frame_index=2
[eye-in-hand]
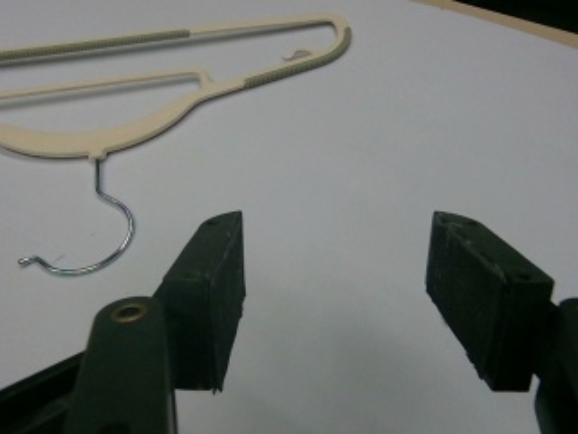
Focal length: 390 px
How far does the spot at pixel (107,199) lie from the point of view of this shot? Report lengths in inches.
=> 8.5 inches
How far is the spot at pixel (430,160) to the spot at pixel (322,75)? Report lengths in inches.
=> 4.4 inches
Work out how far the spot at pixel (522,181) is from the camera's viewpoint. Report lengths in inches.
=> 9.0 inches
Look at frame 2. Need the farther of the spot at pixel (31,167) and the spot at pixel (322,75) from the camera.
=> The spot at pixel (322,75)
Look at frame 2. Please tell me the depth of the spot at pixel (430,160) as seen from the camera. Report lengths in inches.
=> 9.4 inches
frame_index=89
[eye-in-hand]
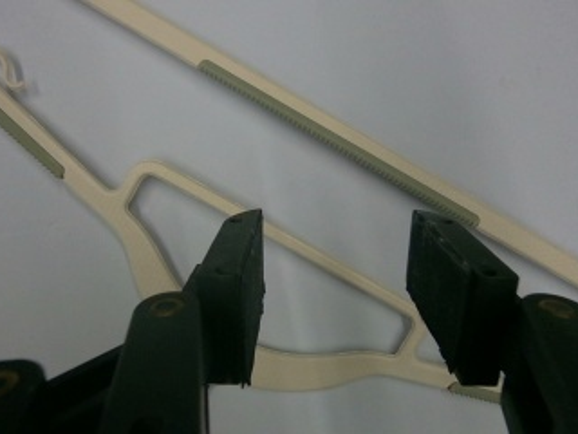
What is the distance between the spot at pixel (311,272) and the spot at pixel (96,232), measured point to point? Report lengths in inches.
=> 4.0 inches
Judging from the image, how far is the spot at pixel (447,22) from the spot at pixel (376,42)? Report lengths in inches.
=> 1.5 inches
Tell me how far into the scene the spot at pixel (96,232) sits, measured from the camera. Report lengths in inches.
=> 7.2 inches
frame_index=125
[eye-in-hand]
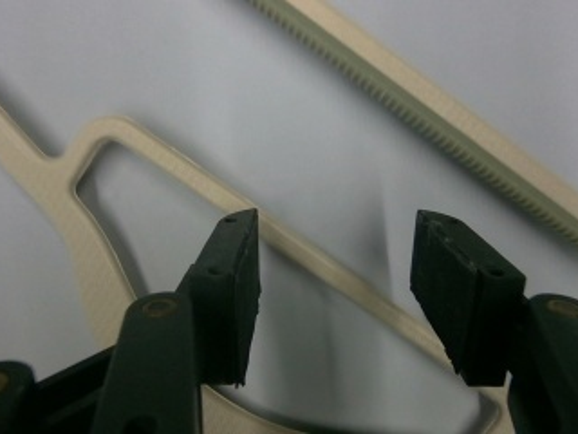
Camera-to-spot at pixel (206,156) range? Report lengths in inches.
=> 4.6 inches
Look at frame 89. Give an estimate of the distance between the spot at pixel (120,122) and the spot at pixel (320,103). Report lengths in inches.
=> 3.7 inches
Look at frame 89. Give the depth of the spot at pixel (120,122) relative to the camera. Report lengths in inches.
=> 7.3 inches
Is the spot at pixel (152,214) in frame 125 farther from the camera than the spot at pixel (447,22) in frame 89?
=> No
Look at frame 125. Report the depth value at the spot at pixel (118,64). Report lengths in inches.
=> 4.5 inches
